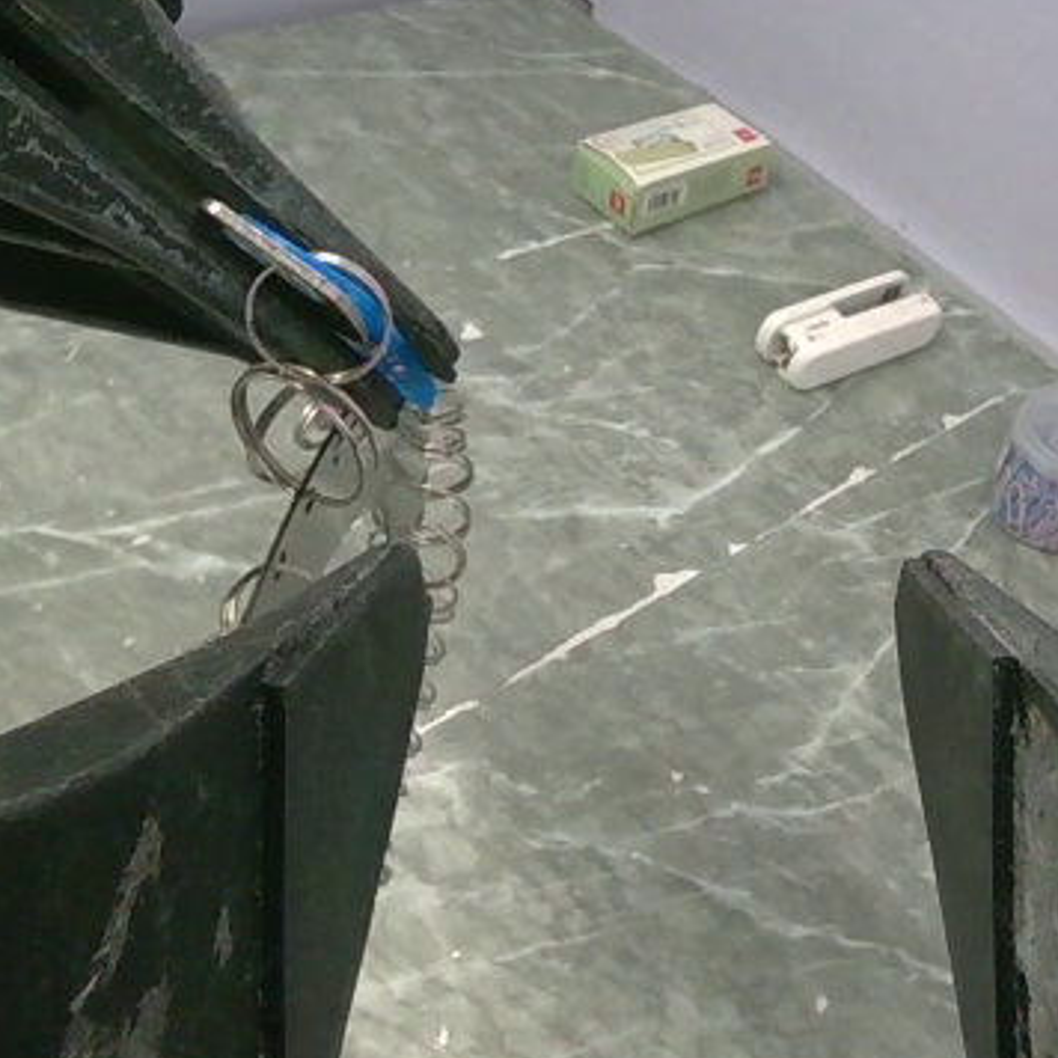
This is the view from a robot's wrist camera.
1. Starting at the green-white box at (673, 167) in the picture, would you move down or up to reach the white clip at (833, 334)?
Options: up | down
down
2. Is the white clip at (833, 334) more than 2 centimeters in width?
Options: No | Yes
Yes
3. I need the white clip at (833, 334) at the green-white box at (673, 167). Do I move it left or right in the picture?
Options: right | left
left
